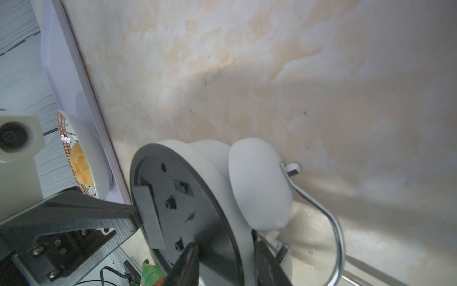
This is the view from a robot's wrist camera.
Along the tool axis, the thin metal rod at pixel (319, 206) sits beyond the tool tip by 13 millimetres.
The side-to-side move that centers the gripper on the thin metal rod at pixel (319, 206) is 52 millimetres right.
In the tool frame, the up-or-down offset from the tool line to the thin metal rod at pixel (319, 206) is 15 millimetres up.
